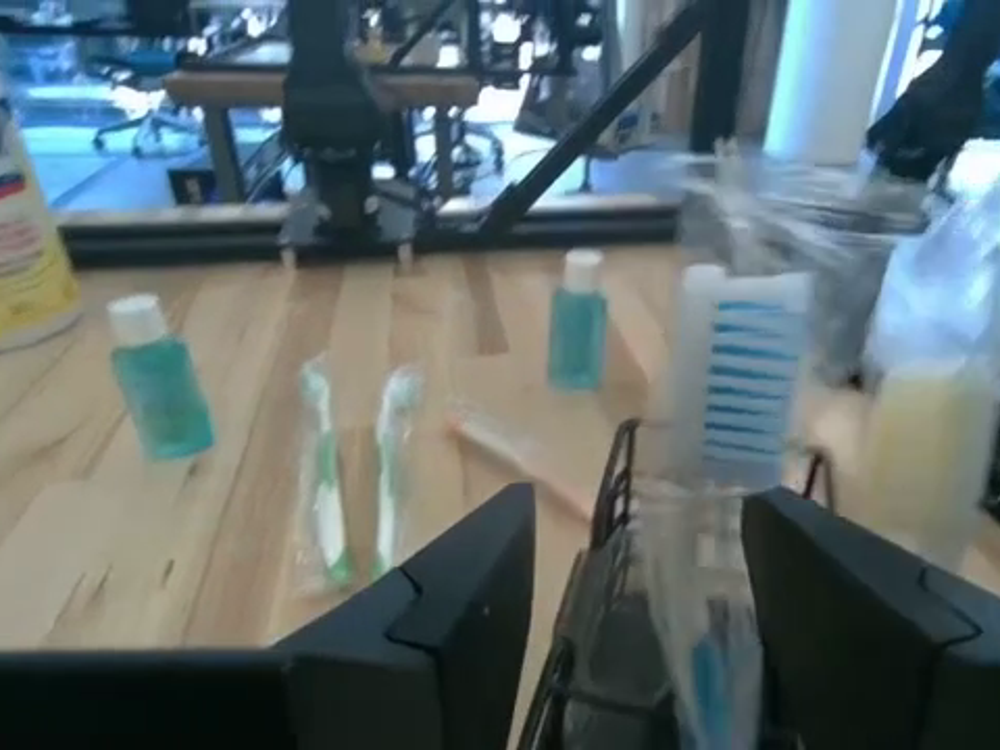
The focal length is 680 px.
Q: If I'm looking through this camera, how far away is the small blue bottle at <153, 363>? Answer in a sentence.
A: Its depth is about 0.354m.
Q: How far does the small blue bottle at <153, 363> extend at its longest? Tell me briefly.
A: Around 0.094m, longest side.
